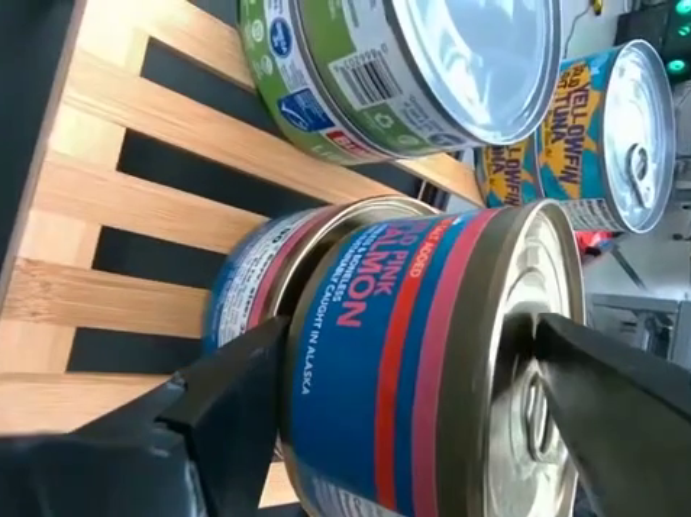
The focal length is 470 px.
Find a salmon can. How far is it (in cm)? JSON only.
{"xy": [422, 440], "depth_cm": 7.9}
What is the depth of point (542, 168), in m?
0.209
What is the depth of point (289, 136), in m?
0.157
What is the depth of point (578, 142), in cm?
19.6
